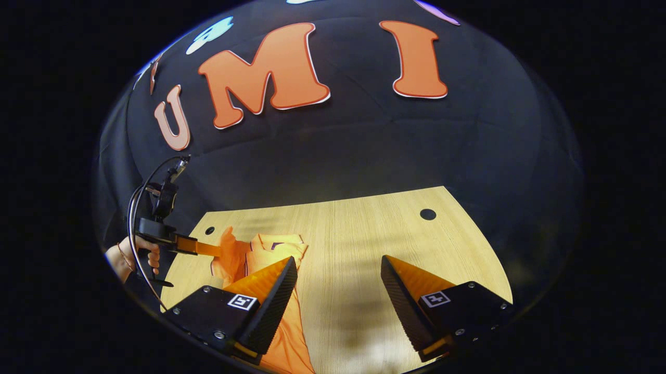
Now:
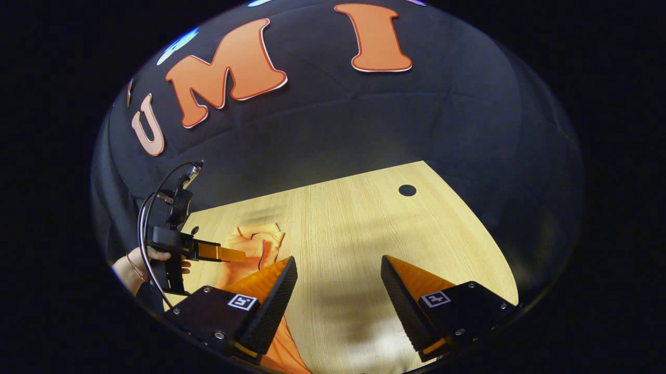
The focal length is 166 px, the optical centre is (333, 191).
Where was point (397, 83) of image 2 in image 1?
[432, 110]
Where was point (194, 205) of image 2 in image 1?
[211, 206]
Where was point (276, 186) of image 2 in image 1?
[300, 197]
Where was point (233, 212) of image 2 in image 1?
[253, 218]
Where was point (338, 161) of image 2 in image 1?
[366, 180]
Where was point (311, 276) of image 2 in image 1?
[332, 285]
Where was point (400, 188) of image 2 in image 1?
[422, 211]
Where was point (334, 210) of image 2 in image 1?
[358, 227]
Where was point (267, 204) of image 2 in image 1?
[290, 215]
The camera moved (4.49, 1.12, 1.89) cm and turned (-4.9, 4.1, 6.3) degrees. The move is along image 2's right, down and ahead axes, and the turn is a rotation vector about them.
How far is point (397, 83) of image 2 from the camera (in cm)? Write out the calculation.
Match in image 1: (432, 110)
Lens distortion: too large to triangulate
Depth by eye: about 31.1 cm
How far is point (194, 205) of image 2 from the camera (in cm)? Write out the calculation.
Match in image 1: (211, 206)
Lens distortion: too large to triangulate
Depth by eye: about 60.2 cm
